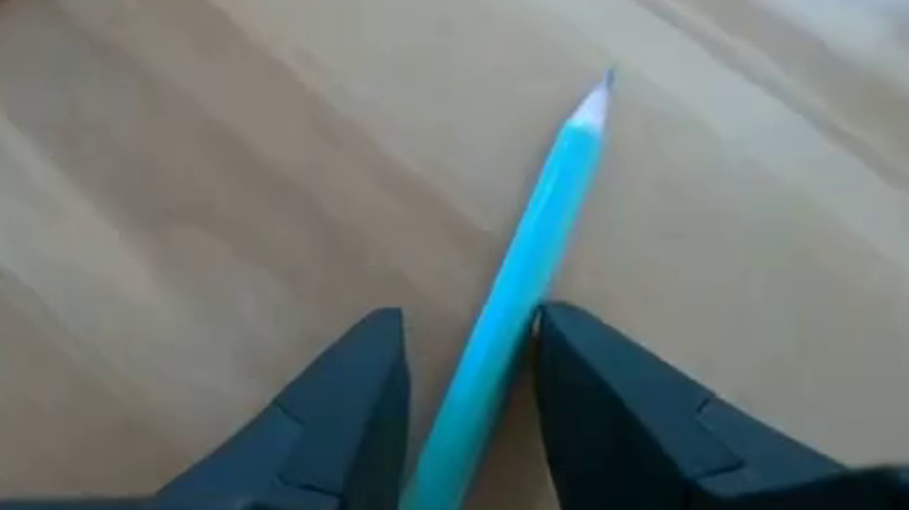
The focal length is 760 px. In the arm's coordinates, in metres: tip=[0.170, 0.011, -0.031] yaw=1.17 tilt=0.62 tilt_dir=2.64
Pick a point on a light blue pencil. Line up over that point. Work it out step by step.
Light blue pencil: at (532, 252)
Going straight down, the gripper lands at: (466, 332)
Error right in the picture ≈ 0.006 m
Error up in the picture ≈ 0.009 m
Picture right, in the arm's axes = (cos(yaw), sin(yaw)) = (cos(1.17), sin(1.17)) = (0.390, 0.921)
Picture up, in the arm's axes = (-sin(yaw), cos(yaw)) = (-0.921, 0.390)
Move = error right · picture right + error up · picture up = 0.006 · (0.390, 0.921) + 0.009 · (-0.921, 0.390) = (-0.006, 0.009) m
Goal = tip + move = (0.170, 0.011) + (-0.006, 0.009) = (0.164, 0.020) m
Length of the move = √((-0.006)² + 0.009²) = 0.011 m
Lined up already (within 0.02 m)? 0.011 < 0.02, so yes
